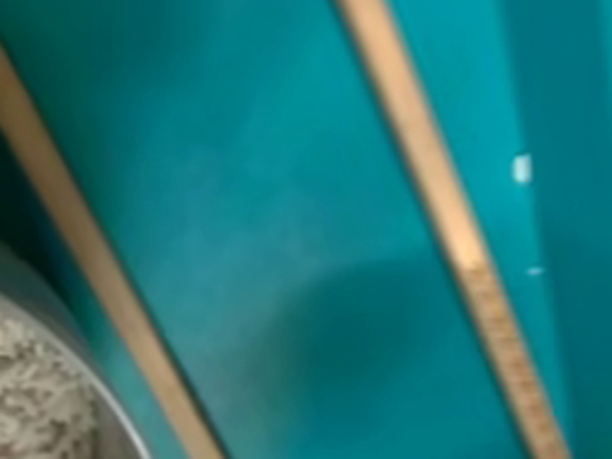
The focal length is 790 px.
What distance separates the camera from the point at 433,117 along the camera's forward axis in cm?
15.5

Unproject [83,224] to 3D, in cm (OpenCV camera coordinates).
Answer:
(-4.1, -0.1, 14.3)

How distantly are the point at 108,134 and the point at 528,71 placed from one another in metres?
0.078

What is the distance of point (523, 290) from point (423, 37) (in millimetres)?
60

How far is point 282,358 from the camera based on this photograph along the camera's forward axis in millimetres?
166

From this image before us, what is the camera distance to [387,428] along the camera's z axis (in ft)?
0.587

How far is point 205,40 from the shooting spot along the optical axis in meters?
0.137

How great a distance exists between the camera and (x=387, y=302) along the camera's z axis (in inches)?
6.56

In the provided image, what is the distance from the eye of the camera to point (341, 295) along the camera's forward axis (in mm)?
163

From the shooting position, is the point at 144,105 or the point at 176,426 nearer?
the point at 144,105

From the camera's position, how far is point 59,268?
0.479 ft

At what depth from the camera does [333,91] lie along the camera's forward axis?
14.7 cm

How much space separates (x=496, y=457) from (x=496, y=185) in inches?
2.60

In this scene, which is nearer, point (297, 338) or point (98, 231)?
point (98, 231)

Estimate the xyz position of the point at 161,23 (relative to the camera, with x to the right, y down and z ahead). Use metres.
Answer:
(-0.025, -0.036, 0.134)

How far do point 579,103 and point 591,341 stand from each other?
5.4 centimetres

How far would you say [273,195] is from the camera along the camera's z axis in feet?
0.497

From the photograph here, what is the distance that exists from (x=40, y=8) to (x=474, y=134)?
0.277 ft

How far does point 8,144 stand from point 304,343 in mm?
72

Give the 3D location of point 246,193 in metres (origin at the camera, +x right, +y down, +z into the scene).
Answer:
(-0.012, -0.007, 0.150)

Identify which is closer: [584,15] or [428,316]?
[584,15]
